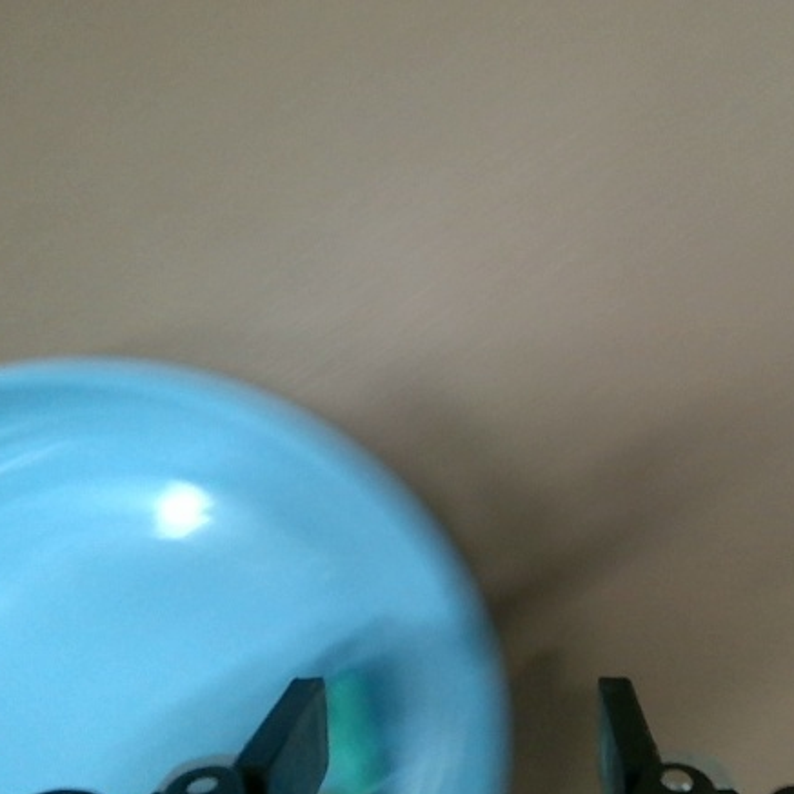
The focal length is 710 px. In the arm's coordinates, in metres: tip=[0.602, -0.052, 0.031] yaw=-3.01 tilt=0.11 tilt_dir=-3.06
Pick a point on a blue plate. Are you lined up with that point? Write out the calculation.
Blue plate: at (155, 544)
Where the gripper would land: (456, 669)
Error right in the picture: about -0.077 m
Error up in the picture: about 0.035 m
Picture right, in the arm's axes = (cos(yaw), sin(yaw)) = (cos(-3.01), sin(-3.01)) = (-0.991, -0.131)
Picture up, in the arm's axes = (-sin(yaw), cos(yaw)) = (0.131, -0.991)
Move = error right * picture right + error up * picture up = -0.077 * (-0.991, -0.131) + 0.035 * (0.131, -0.991) = (0.081, -0.025) m
New position = tip + move = (0.602, -0.052) + (0.081, -0.025) = (0.683, -0.077) m
Distance to move = sqrt(0.081^2 + (-0.025)^2) = 0.085 m
Lined up (within 0.02 m)? 0.085 >= 0.02, so no
